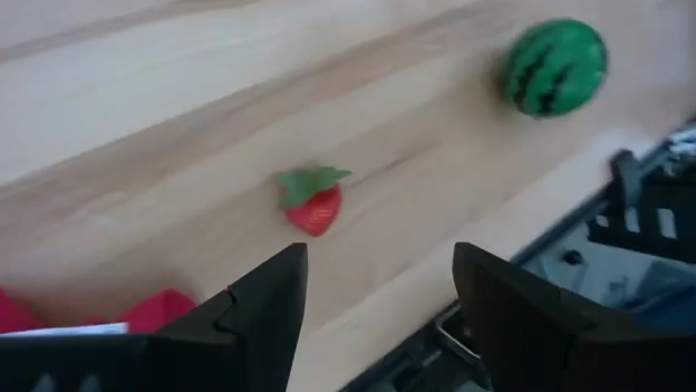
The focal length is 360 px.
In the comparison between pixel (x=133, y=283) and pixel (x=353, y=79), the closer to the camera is pixel (x=133, y=283).
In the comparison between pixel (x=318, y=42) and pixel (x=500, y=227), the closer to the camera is pixel (x=318, y=42).
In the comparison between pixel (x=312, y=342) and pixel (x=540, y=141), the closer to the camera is pixel (x=312, y=342).
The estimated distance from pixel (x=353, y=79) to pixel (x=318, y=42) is 1 inch.
